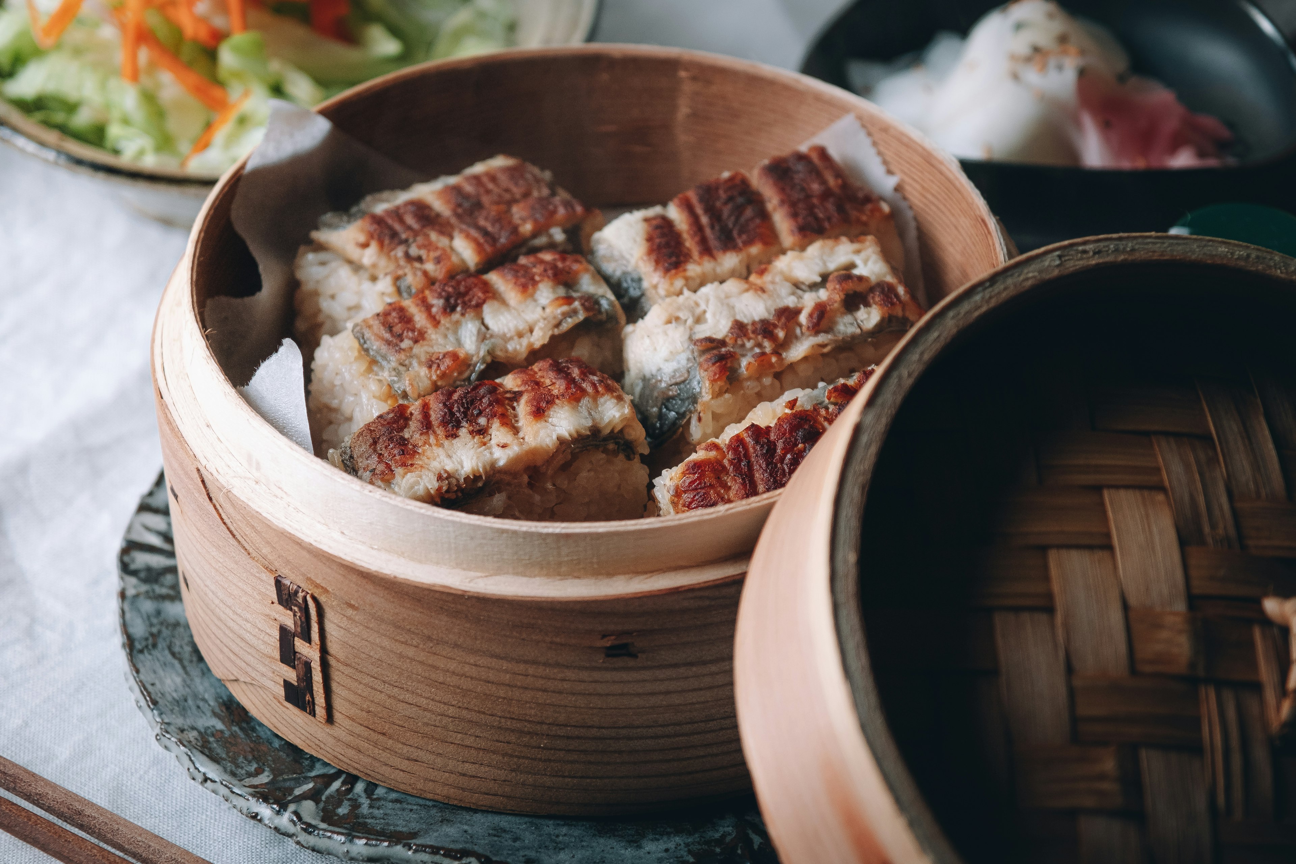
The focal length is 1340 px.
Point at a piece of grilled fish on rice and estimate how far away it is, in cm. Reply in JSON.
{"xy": [463, 340], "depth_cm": 28.8}
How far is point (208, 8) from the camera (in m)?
0.464
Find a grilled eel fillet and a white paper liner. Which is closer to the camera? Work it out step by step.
Grilled eel fillet: pixel (490, 430), depth ~ 26.4 cm
White paper liner: pixel (344, 179), depth ~ 33.1 cm
Compare the depths: 26.4 < 33.1
Answer: grilled eel fillet
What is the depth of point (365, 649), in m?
0.256
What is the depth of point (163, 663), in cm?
30.3
